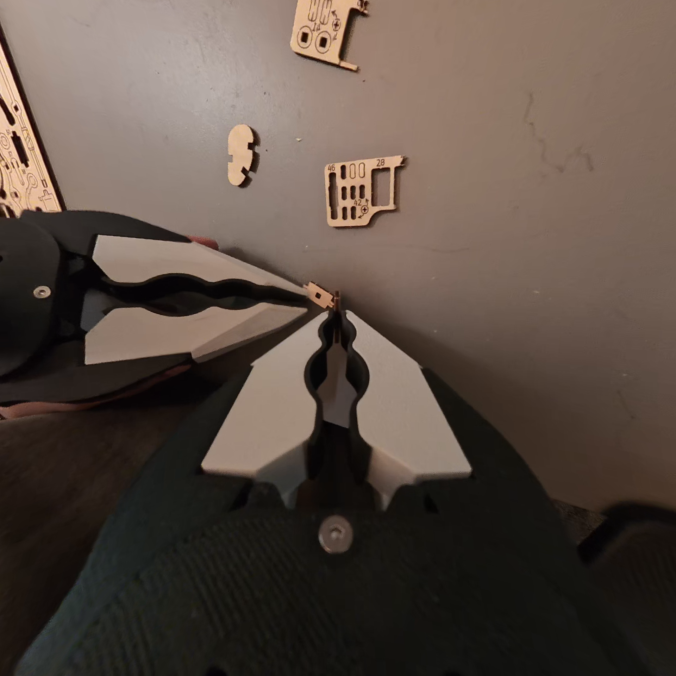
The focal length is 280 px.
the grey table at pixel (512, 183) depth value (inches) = 4.7
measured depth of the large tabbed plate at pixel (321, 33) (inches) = 4.7
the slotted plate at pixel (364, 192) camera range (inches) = 5.5
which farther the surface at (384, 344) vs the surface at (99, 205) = surface at (99, 205)
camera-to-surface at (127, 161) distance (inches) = 7.0
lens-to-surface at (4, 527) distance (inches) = 4.6
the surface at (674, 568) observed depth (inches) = 5.2
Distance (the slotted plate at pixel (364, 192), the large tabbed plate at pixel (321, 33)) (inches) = 2.5
